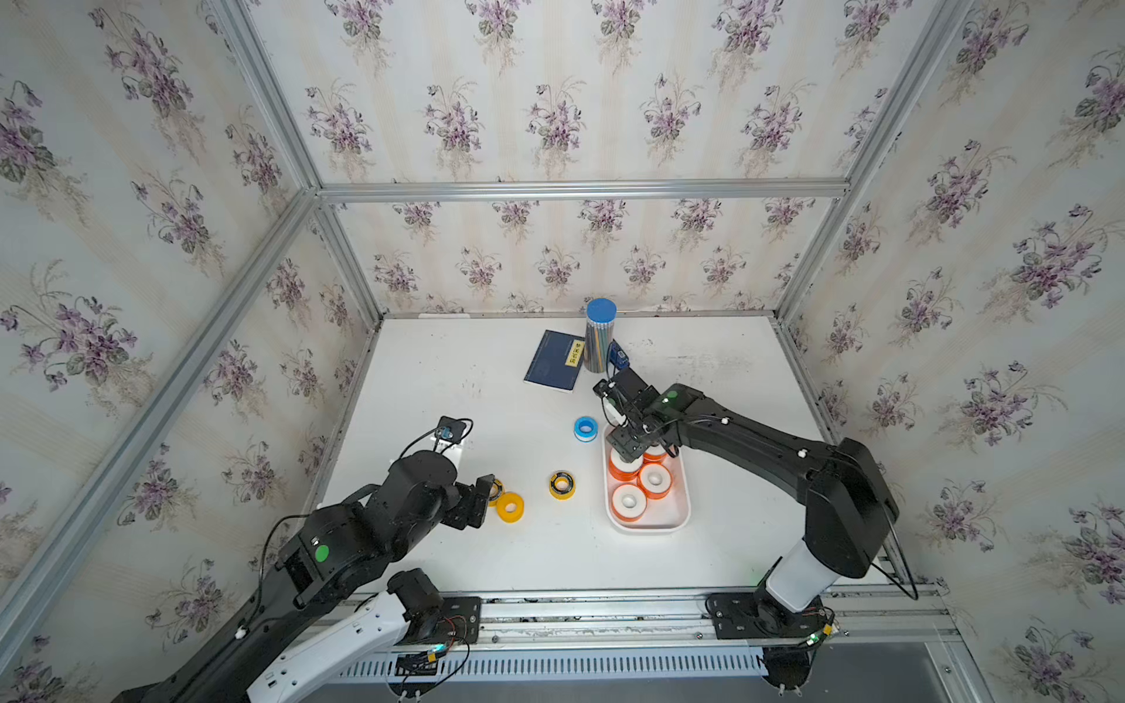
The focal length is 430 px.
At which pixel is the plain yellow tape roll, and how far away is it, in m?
(510, 507), 0.883 m
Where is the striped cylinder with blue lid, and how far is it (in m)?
(601, 312), 0.973 m
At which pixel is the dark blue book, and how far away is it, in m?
(556, 364), 1.107 m
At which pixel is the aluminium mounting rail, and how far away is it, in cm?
(863, 618), 78.4 cm
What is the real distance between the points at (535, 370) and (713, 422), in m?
0.601
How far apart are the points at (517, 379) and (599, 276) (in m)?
0.369
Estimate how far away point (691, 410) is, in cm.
59.1
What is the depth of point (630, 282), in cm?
120.4
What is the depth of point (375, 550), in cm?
44.0
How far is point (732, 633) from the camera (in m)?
0.734
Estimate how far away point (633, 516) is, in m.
0.847
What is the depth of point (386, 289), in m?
1.198
